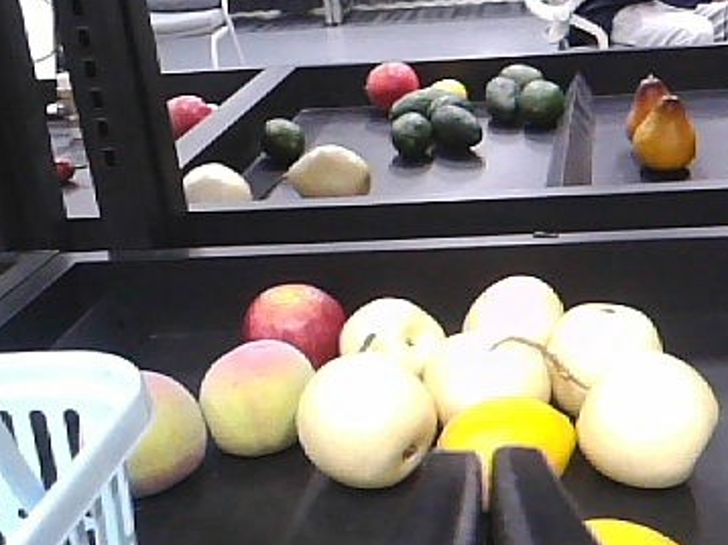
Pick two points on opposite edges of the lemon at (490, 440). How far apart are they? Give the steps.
Actual size: about 8.0 cm
Endpoints: (442, 447), (575, 429)
Size in pixels = sqrt((575 - 442)^2 + (447 - 429)^2) = 134 px
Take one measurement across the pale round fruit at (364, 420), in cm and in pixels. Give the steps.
Actual size: about 8.0 cm
Endpoints: (317, 468), (412, 373)
Size in pixels = sqrt((412 - 317)^2 + (468 - 373)^2) = 134 px
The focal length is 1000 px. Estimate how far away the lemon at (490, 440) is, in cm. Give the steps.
Distance = focal length * actual size / size in pixels = 1000 * 8.0 / 134 = 59.7 cm
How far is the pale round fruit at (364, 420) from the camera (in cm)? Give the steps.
Distance = focal length * actual size / size in pixels = 1000 * 8.0 / 134 = 59.7 cm
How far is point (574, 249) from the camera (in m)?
0.814
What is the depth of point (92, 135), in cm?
83.9
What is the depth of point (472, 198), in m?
0.916
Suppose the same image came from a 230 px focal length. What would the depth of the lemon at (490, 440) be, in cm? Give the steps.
Distance = focal length * actual size / size in pixels = 230 * 8.0 / 134 = 13.7 cm
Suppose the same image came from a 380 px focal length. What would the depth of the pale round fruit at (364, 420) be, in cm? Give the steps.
Distance = focal length * actual size / size in pixels = 380 * 8.0 / 134 = 22.7 cm
